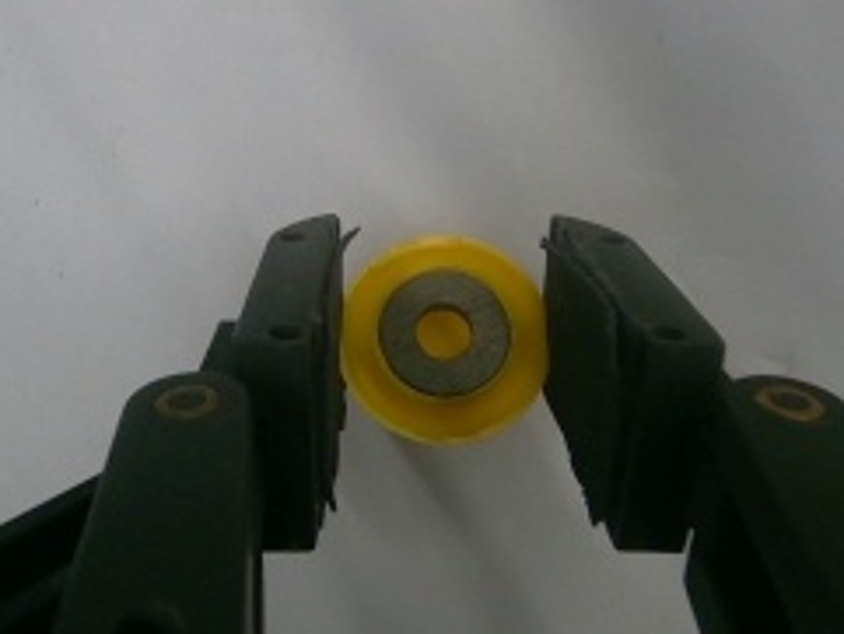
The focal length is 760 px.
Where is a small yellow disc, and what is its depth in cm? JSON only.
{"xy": [453, 415], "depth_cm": 8.9}
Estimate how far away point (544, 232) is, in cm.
13.0
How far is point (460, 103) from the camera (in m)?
0.13
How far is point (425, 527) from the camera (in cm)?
12.6
